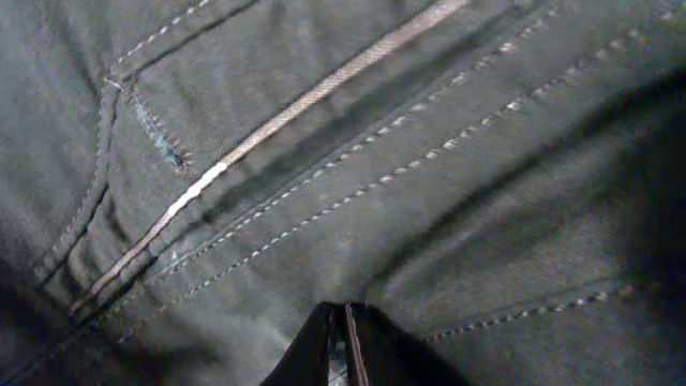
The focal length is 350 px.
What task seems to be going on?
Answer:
Handling a garment
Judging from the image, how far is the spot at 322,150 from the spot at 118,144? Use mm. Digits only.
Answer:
75
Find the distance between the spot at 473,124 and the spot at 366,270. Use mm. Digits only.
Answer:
42
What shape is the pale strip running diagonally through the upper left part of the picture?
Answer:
It is a long, thin, nearly straight band.
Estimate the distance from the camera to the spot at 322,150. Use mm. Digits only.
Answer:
91
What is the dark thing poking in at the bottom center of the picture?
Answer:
It looks like the tip of the gripper.
